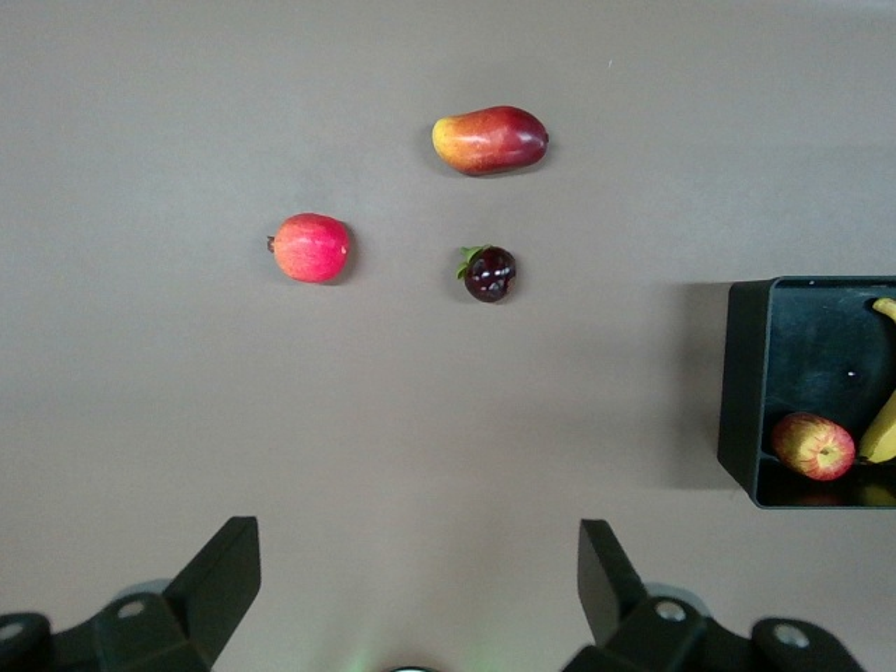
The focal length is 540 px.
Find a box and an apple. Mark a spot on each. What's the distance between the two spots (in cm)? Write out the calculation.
Box: pixel (809, 349), depth ≈ 63.7 cm
Apple: pixel (814, 447), depth ≈ 58.7 cm
Difference across the image ≈ 11.0 cm
Depth difference = 63.7 - 58.7 = 5.0 cm
Distance = √(difference across the image² + depth difference²) = √(11.0² + 5.0²) = 12.1 cm
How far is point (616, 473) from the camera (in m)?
0.665
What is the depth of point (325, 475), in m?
0.673
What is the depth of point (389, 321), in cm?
64.3
